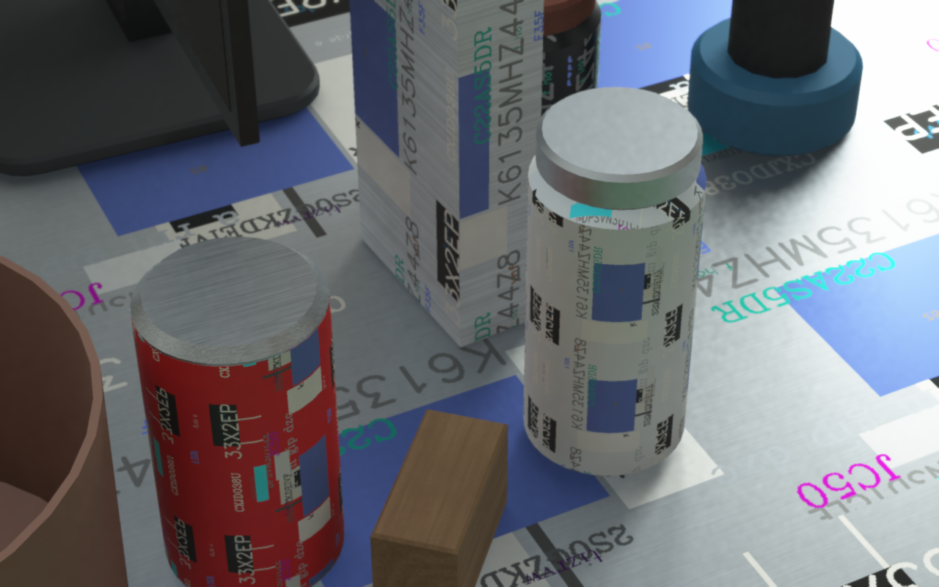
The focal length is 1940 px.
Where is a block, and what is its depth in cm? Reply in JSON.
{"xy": [442, 505], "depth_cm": 67.7}
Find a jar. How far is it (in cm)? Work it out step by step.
Position in the image: (612, 279)
Edges: (599, 474), (622, 87)
Span in the image = √((622 − 599)² + (474 − 87)²) = 388 px
Real span ≈ 14.9 cm
Distance from the camera = focal length × real span / span in the image = 1940 × 14.9 / 388 = 74.5 cm
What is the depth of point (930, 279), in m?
0.841
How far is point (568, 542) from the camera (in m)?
0.720
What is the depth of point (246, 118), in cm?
74.6
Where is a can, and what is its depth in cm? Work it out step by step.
Position in the image: (241, 413)
Edges: (146, 419), (336, 407)
Span in the image = √((336 − 146)² + (419 − 407)²) = 190 px
Real span ≈ 6.4 cm
Distance from the camera = focal length × real span / span in the image = 1940 × 6.4 / 190 = 65.3 cm
